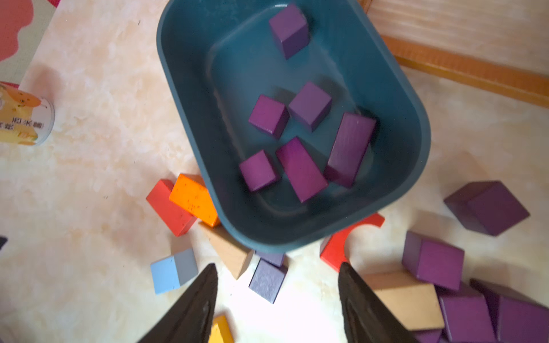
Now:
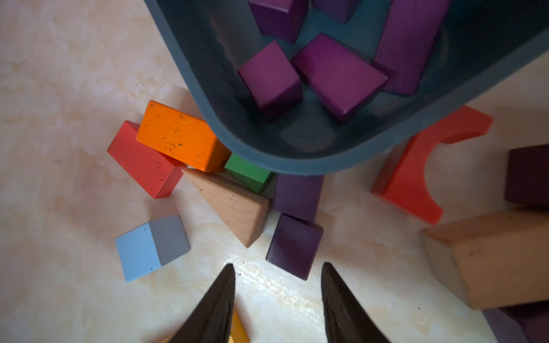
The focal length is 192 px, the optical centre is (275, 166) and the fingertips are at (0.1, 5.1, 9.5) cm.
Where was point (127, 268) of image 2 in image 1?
[157, 285]
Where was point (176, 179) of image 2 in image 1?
[192, 222]
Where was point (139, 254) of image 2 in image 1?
[166, 277]
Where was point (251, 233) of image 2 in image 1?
[239, 270]
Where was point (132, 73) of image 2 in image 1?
[166, 141]
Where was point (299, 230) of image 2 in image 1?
[271, 270]
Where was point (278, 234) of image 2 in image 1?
[257, 272]
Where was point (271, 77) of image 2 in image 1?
[258, 174]
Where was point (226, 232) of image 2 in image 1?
[223, 264]
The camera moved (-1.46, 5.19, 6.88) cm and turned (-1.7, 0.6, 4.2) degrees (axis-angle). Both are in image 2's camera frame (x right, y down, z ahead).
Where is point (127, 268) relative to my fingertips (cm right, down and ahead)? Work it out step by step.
In image 1: (157, 285)
Lens distortion: small
Corrected for the turn = (157, 285) rotated by (1.7, -0.6, -4.2) degrees = (165, 286)
Parallax in x = 165 − 127 = 38 px
Pixels from centre = 165 − 275 = -110 px
Depth = (focal length × move right − pixels from centre × move ahead) ÷ parallax = (192 × (-1.46) − (-110) × 6.88) ÷ 38 = (-280.32 − (-756.8)) ÷ 38 = 476.48 ÷ 38 = 12.5 cm
Right of the camera ≈ -9.6 cm
Down from the camera ≈ 6.2 cm
From the fingertips = (right, down, depth) − fingertips = (-9.6, 6.2, 12.5) − (0.1, 5.1, 9.5) = (-9.7, 1.1, 3.0) cm
Would the fingertips close on that exact spot? no
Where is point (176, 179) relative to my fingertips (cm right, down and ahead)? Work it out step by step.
In image 1: (192, 222)
Lens distortion: small, but non-square pixels can throw off triangulation
Depth by eye ≈ 15.5 cm
Right of the camera = (x − centre x) × depth ÷ focal length = (176 − 275) × 15.5 ÷ 192 = -8.0 cm
Down from the camera = (y − centre y) × depth ÷ focal length = (179 − 166) × 15.5 ÷ 192 = 1.0 cm
From the fingertips = (right, down, depth) − fingertips = (-8.0, 1.0, 15.5) − (0.1, 5.1, 9.5) = (-8.1, -4.1, 6.0) cm
Would the fingertips close on that exact spot? no
